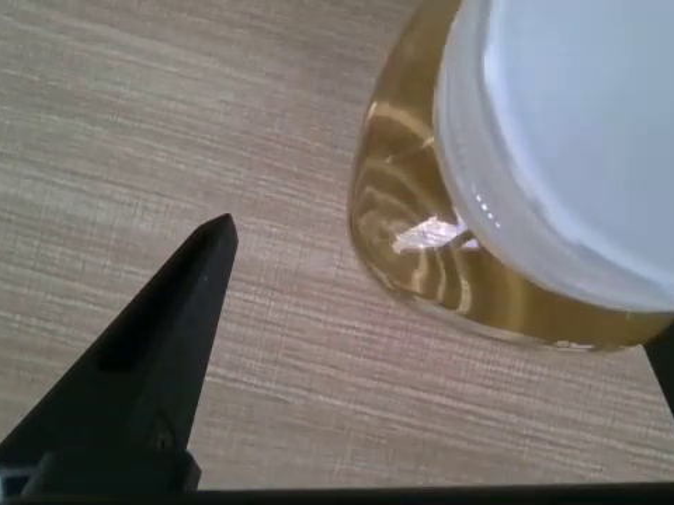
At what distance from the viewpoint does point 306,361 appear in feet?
0.734

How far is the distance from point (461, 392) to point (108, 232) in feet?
0.612

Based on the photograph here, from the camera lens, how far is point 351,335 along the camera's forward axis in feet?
0.730

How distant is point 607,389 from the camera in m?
0.219

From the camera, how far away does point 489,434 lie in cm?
22.0

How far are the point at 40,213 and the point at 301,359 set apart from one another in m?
0.143

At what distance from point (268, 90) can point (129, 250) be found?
10.1 cm

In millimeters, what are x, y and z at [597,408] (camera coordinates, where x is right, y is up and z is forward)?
(131, -79, 218)

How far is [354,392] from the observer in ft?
0.733

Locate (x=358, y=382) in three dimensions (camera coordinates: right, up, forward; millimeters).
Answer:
(11, -63, 223)

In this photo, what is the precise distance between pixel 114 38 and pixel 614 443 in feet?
1.042

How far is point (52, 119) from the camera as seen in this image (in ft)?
0.758

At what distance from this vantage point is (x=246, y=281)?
224 millimetres

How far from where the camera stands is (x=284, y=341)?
224 mm

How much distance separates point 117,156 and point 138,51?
52 mm

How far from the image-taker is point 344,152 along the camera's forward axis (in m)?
0.221

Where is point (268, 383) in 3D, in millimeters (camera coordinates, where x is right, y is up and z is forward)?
(-32, -63, 225)

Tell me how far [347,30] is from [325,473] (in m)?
0.217
